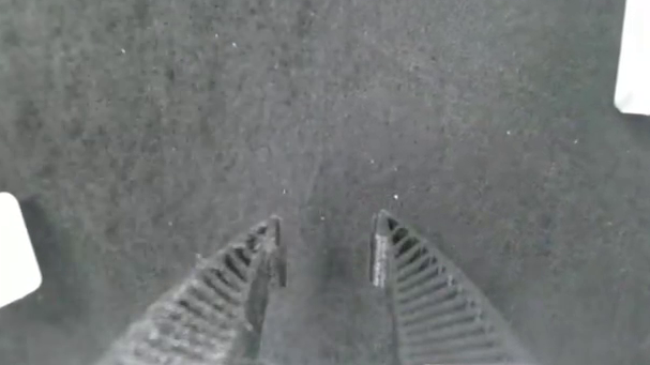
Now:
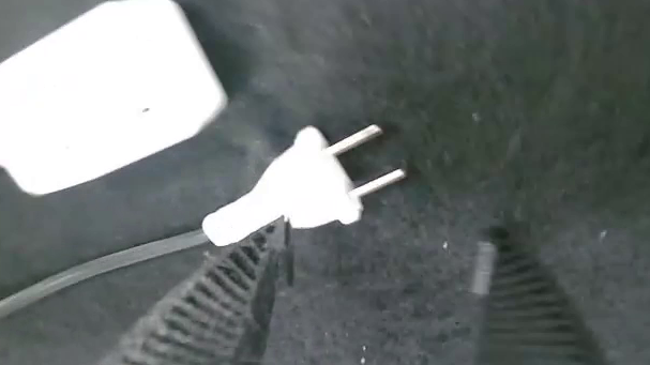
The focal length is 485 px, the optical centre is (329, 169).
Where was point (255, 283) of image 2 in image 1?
on the gripper
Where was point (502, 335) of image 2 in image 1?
on the gripper
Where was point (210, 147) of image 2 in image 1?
[31, 312]
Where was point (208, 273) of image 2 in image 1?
on the gripper
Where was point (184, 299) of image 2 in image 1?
on the gripper
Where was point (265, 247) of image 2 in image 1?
on the gripper
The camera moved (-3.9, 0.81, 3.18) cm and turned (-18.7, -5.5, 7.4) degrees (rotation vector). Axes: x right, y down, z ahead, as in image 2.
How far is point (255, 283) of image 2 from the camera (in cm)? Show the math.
Same point in image 1: it moves with the camera, so can't triangulate
Depth ≈ 10.1 cm
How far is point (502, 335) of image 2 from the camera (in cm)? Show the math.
Same point in image 1: it moves with the camera, so can't triangulate
Depth ≈ 8.8 cm
